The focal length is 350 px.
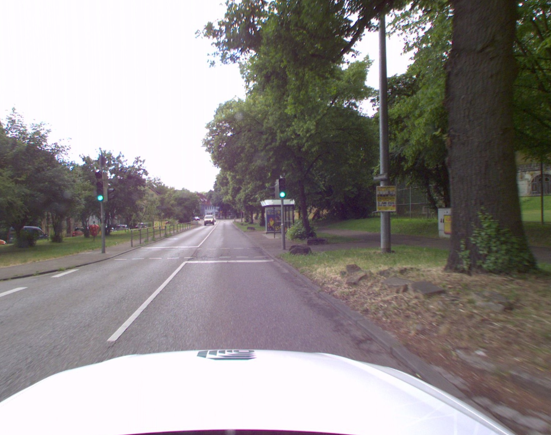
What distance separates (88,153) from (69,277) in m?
22.7

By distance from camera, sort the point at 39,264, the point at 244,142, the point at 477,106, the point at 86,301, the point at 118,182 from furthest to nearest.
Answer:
the point at 118,182 → the point at 244,142 → the point at 39,264 → the point at 86,301 → the point at 477,106

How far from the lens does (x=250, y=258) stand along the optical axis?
13635mm

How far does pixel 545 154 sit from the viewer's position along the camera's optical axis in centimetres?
1785

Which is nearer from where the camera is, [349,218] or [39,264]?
[39,264]

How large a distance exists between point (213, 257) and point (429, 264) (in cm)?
869

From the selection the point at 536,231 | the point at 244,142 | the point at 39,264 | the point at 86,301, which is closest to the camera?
the point at 86,301

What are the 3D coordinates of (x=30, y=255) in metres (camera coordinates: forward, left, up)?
(13.64, 10.57, -1.64)

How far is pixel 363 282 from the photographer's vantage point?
6709 millimetres

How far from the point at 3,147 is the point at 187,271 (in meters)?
13.2

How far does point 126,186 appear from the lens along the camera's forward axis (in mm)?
28366

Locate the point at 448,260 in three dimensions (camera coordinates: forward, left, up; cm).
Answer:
(620, -272, -68)

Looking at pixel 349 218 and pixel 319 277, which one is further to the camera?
pixel 349 218

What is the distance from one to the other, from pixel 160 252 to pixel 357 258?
9.18 meters

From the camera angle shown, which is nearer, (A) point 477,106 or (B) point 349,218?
(A) point 477,106

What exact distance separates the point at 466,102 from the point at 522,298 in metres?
2.84

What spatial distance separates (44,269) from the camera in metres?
10.2

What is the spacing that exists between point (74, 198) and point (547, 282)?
63.7ft

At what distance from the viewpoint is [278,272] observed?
9911 millimetres

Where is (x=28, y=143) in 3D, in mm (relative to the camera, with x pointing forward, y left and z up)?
(16978, 13243, 3943)

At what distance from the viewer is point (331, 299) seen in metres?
6.39

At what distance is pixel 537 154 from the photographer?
17.9 meters

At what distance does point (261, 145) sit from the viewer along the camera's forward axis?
1855 cm
